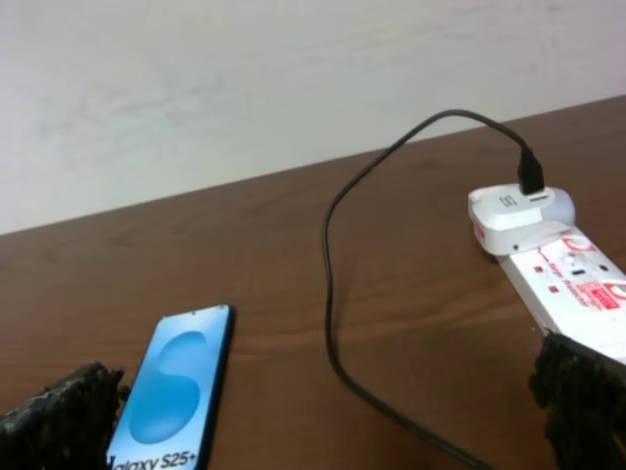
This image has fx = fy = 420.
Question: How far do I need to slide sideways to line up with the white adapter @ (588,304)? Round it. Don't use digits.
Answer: seven inches right

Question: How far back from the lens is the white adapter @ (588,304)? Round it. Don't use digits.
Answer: ten inches

